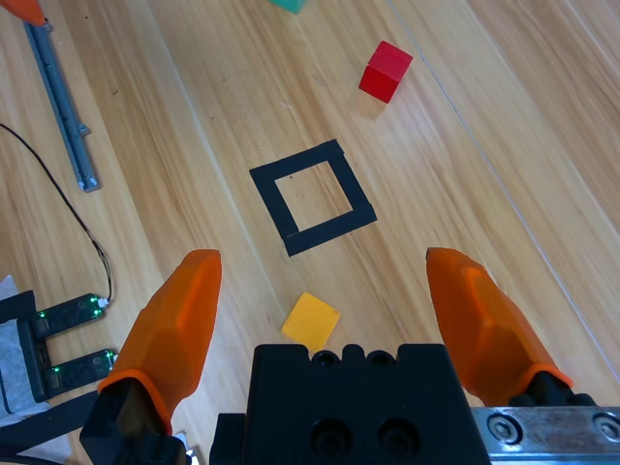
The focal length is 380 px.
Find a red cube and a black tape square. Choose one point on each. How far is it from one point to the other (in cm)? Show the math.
Red cube: pixel (388, 65), depth ≈ 40.8 cm
Black tape square: pixel (297, 241), depth ≈ 38.5 cm
Difference across the image ≈ 21.4 cm
Depth difference = 40.8 − 38.5 = 2.3 cm
Distance = √(difference across the image² + depth difference²) = √(21.4² + 2.3²) = 21.5 cm
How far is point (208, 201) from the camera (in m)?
0.39
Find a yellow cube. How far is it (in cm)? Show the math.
Location: (311, 322)
Edge pixels: (291, 311), (330, 334)
Size in the image = √((330 − 291)² + (334 − 311)²) = 45 px
Actual size ≈ 3.8 cm
Distance from the camera = focal length × actual size ÷ size in the image = 380 × 3.8 ÷ 45 = 32.1 cm
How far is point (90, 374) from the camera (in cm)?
31.7
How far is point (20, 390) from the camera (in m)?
0.30
